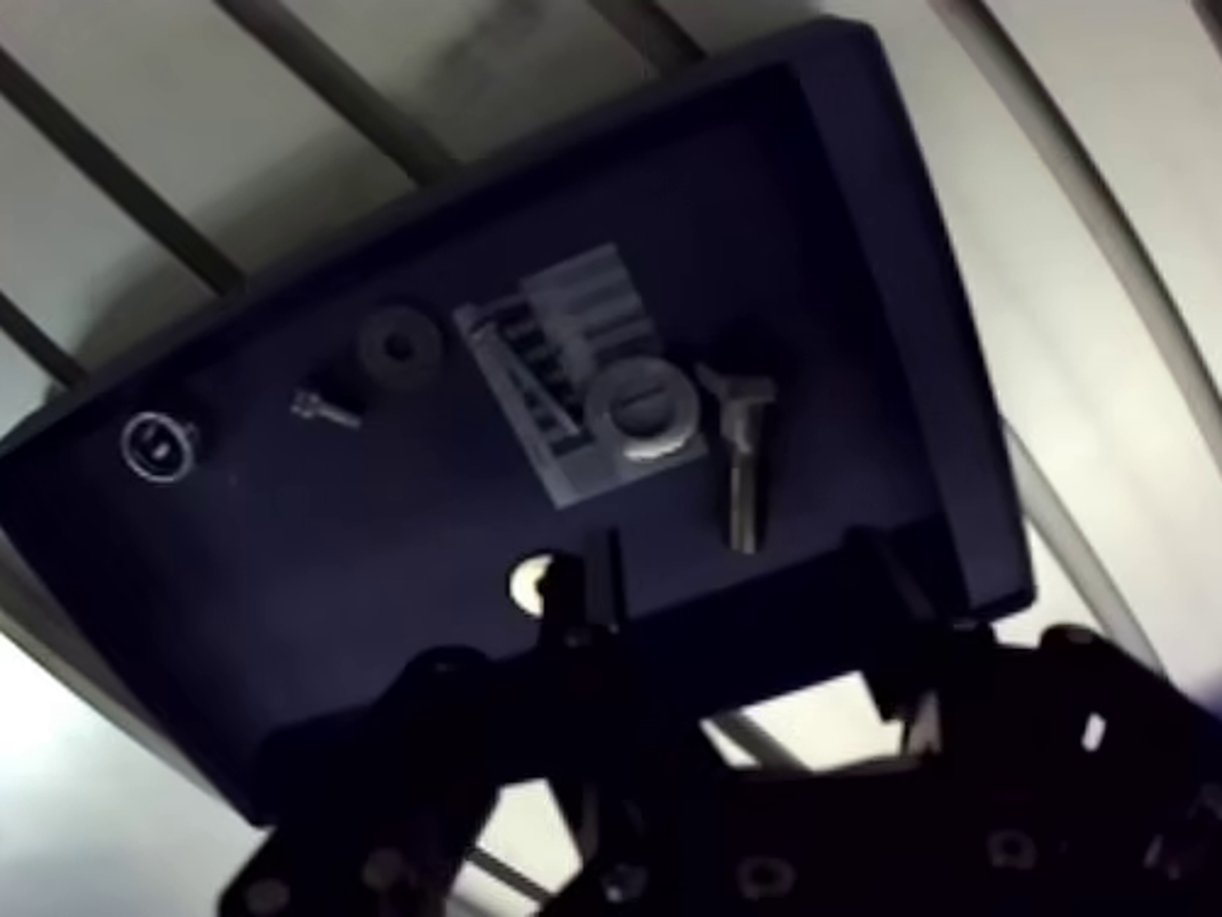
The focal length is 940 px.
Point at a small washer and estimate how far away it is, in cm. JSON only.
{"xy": [640, 393], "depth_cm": 19.0}
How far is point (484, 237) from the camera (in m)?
0.176
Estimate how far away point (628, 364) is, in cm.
18.6
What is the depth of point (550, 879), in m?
0.285
